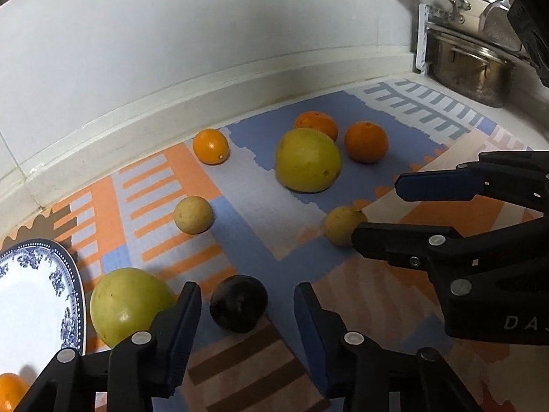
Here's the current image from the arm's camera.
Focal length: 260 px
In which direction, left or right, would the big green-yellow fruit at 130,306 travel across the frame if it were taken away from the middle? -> left
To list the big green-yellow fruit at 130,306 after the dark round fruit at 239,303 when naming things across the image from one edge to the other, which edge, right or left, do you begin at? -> right
